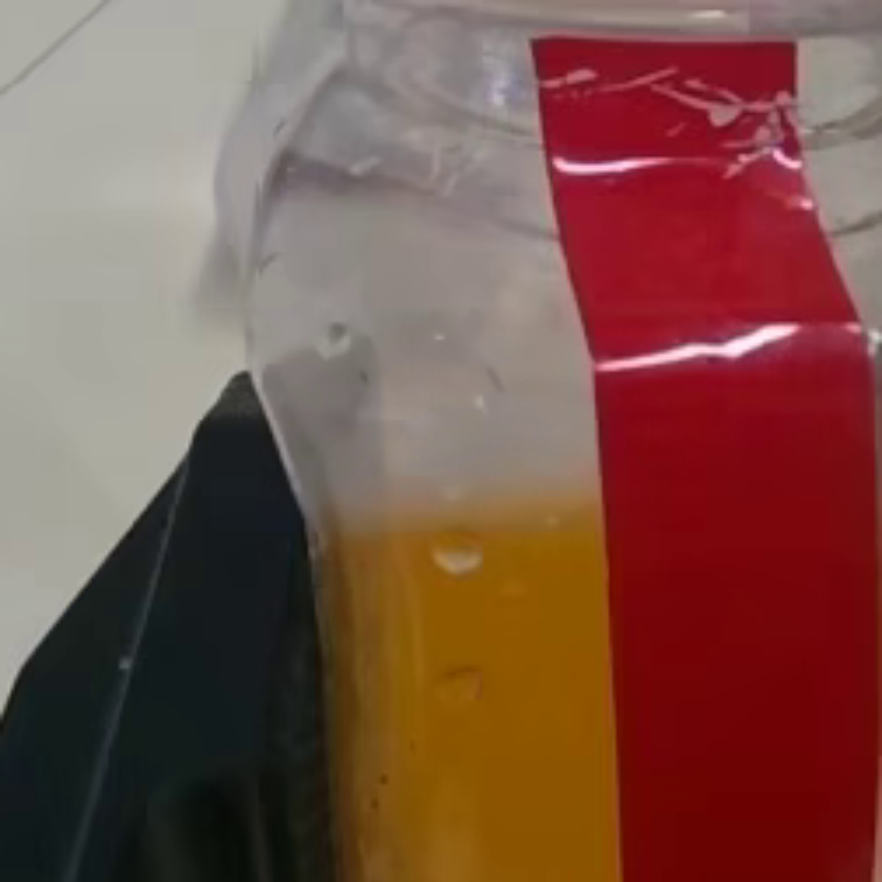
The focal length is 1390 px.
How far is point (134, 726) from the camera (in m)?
0.060
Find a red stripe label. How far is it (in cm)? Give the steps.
Location: (729, 341)
Edge pixels: (609, 572), (877, 548)
Size in pixels = √((877 - 609)² + (572 - 548)²) = 269 px
Physical size ≈ 1.2 cm
Distance = focal length · physical size / size in pixels = 1390 · 1.2 / 269 = 6.2 cm
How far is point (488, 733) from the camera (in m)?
0.063
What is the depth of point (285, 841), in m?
0.062
